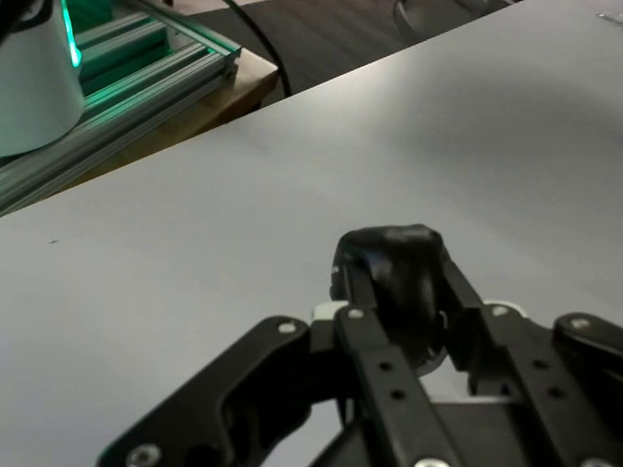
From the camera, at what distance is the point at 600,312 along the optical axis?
0.339 m

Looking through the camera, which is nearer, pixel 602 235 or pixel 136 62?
pixel 602 235

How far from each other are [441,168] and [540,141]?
155 mm

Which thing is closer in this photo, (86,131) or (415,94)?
(86,131)

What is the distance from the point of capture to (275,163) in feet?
1.158

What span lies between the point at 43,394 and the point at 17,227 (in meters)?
0.100

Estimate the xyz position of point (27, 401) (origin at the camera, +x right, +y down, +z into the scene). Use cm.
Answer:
(-12.0, 7.1, 20.1)

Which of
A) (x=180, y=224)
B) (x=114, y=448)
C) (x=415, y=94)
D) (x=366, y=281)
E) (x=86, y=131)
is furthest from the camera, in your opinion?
(x=415, y=94)

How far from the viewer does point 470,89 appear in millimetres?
529

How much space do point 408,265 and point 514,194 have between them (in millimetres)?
304

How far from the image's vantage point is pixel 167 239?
10.95 inches

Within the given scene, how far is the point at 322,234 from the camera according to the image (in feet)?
1.035

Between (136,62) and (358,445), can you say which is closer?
(358,445)

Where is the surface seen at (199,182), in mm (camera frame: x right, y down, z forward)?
(-75, -34, 318)

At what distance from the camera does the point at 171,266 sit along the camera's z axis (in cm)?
26.7

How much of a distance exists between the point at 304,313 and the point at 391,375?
177mm

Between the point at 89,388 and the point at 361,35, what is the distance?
2532 mm

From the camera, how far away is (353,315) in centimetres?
12.6

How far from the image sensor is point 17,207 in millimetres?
347

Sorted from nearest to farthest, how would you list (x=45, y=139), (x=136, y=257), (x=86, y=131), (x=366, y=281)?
(x=366, y=281) → (x=136, y=257) → (x=45, y=139) → (x=86, y=131)

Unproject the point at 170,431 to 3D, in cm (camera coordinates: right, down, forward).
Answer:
(-2.6, 3.6, 8.7)

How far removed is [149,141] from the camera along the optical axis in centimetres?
45.4
